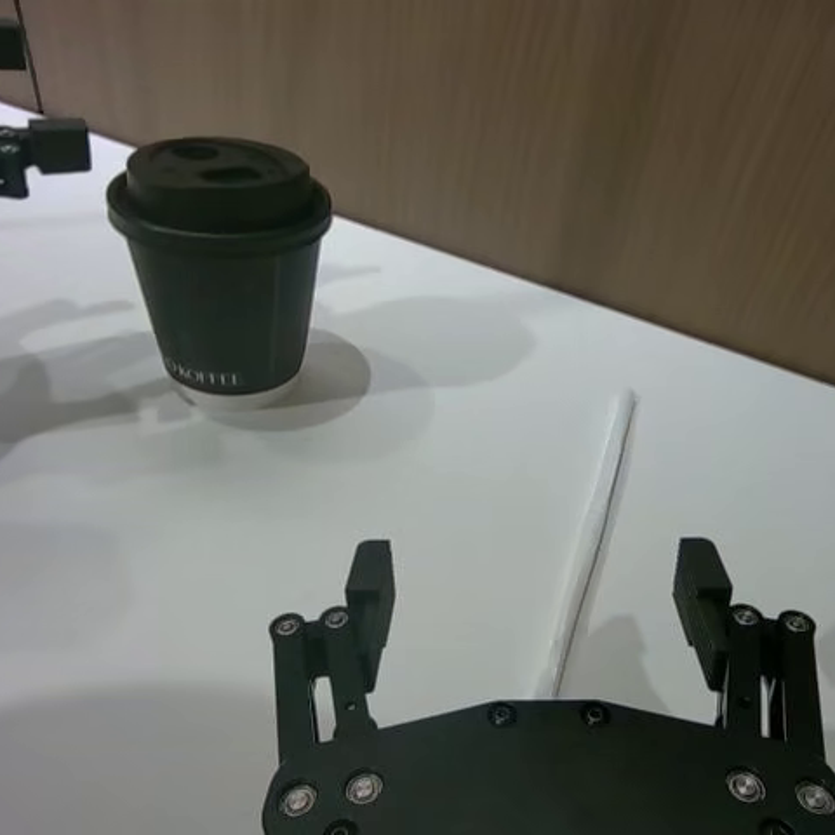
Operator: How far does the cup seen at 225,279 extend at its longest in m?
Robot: 0.114 meters.
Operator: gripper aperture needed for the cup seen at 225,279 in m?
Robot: 0.072 meters.
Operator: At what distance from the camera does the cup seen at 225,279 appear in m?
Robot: 0.270 meters.
